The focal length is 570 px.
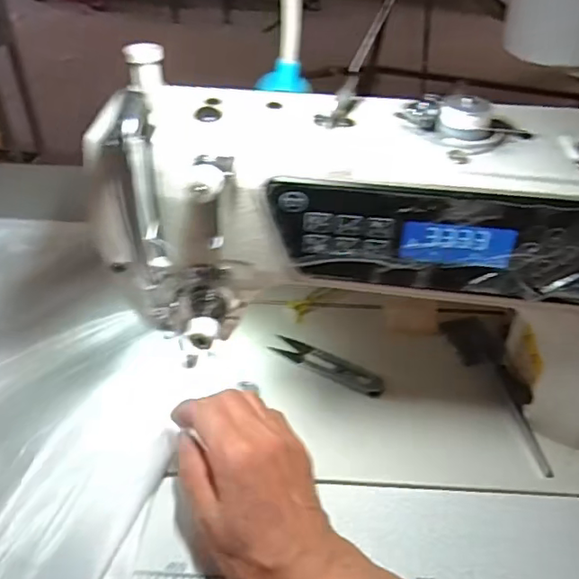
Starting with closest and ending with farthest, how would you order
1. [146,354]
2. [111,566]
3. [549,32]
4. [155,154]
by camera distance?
[155,154] → [111,566] → [146,354] → [549,32]

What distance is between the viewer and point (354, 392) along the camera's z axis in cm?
44.2

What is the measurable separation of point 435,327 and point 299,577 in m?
0.249

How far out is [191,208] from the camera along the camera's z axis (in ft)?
1.000

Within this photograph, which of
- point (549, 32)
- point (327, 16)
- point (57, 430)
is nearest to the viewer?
point (57, 430)

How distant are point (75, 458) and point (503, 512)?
0.286 metres

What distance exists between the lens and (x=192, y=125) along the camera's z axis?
30.3 cm

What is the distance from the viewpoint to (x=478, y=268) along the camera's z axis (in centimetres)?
30.7

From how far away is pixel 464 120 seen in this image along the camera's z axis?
0.296 meters

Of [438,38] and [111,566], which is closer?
[111,566]

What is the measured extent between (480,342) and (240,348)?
19.9 cm

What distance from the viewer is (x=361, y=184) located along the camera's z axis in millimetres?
282

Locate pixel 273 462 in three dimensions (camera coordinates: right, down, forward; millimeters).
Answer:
(-9, 97, 321)

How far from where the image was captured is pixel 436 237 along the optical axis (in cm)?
30.2

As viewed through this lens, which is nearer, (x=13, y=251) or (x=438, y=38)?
(x=13, y=251)

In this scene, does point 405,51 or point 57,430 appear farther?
point 405,51

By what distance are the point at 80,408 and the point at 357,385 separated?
0.205 metres

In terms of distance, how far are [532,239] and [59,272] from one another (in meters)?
0.398

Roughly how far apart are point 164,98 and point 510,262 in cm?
20.6

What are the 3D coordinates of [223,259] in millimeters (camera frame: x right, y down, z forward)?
(-37, -17, 325)

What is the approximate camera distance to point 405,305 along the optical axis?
0.490m

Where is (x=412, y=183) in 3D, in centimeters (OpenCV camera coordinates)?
(6.0, -5.2, 28.0)

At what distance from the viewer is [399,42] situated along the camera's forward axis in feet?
6.628
